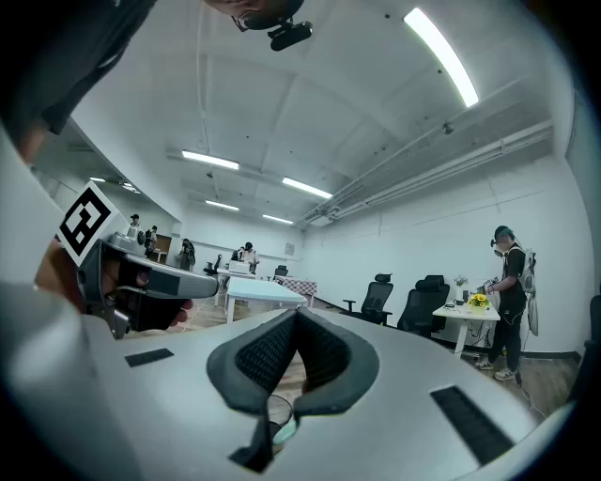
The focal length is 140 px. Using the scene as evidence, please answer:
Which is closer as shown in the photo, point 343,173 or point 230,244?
point 343,173

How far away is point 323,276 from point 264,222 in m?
3.686

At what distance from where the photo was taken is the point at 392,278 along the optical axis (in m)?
2.664

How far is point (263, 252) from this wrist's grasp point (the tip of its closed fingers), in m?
6.505

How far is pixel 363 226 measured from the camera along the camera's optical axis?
3844mm

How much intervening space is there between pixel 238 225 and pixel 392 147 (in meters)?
6.156

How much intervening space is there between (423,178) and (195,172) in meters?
5.602

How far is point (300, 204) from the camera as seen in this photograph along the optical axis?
16.357ft

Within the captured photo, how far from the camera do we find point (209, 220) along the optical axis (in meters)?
5.623

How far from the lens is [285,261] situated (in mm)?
6762

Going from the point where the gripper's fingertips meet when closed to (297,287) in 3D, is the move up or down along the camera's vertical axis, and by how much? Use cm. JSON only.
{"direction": "down", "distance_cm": 134.2}

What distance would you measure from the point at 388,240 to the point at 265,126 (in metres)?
3.690

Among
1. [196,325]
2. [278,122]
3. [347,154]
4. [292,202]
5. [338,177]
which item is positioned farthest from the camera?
[292,202]

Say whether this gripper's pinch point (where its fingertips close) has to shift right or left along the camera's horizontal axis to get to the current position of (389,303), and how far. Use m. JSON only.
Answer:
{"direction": "right", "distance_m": 2.013}

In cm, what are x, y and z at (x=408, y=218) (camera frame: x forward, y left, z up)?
(257.8, -243.3, 41.8)

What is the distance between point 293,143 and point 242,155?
136.8 centimetres

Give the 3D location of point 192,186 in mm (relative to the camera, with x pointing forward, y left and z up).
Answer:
(4260, 3747, 1845)

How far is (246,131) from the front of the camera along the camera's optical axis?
99.69 inches

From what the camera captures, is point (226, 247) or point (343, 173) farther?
point (226, 247)

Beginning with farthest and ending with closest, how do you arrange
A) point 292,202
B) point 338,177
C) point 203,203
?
point 203,203
point 292,202
point 338,177

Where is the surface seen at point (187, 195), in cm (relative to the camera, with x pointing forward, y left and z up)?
(484.0, 445.7, 171.5)

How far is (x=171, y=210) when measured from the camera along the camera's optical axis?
155.77 inches

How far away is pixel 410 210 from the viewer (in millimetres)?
2548

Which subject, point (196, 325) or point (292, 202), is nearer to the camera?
point (196, 325)

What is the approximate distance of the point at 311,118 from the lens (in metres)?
2.194

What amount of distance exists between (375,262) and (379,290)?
1290 millimetres

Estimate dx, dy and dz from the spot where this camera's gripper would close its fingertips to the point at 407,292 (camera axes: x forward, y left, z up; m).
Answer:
(2.173, -2.195, -1.033)
